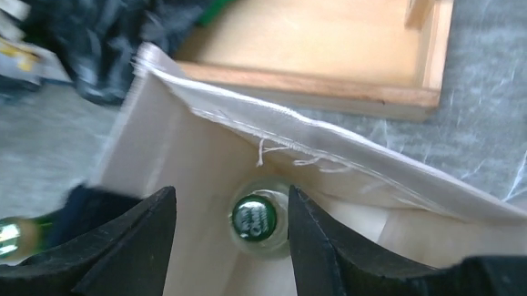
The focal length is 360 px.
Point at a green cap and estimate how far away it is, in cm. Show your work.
Pixel: (255, 212)
Opposite edges: (253, 195), (253, 241)
Apparent size = 241 - 195 = 46 px
Actual size: about 2.6 cm
Depth = focal length * actual size / apparent size = 360 * 2.6 / 46 = 20.3 cm
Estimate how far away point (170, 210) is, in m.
0.138
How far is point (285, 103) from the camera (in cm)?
37.7
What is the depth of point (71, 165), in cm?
43.6
